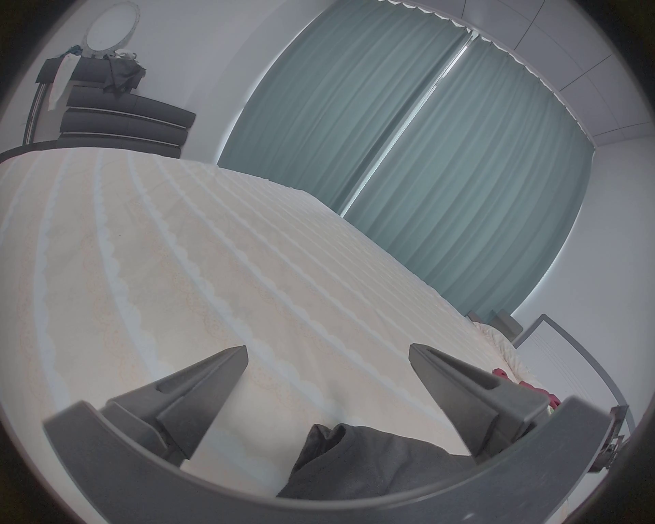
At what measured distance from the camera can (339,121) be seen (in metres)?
1.237

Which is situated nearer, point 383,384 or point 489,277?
point 383,384

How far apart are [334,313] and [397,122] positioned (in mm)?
1537

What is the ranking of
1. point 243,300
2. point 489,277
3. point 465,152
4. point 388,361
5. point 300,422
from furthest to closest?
point 489,277, point 465,152, point 388,361, point 243,300, point 300,422

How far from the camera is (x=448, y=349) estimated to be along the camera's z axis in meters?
0.380

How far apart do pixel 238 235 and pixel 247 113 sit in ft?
6.861

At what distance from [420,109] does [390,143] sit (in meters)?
0.397

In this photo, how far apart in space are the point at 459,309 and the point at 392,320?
1413mm

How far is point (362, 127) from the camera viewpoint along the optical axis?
1.197 meters

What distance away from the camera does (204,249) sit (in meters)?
0.197

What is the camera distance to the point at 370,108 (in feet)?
3.721

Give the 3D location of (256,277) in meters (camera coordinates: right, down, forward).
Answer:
(-0.091, 0.021, 0.218)

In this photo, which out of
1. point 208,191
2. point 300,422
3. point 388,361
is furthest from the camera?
point 208,191

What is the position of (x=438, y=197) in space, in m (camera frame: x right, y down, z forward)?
(0.847, -0.483, 1.154)

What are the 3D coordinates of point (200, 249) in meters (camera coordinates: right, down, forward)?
(-0.158, -0.015, 0.193)

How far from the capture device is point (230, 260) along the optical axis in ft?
0.702

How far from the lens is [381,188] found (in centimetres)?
127.8

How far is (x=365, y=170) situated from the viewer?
128.0cm

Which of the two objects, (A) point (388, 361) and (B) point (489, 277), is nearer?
(A) point (388, 361)

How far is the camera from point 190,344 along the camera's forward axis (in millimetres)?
108

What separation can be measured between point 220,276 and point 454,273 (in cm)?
156.6

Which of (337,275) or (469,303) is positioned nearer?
(337,275)

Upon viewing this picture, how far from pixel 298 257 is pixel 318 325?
154 millimetres
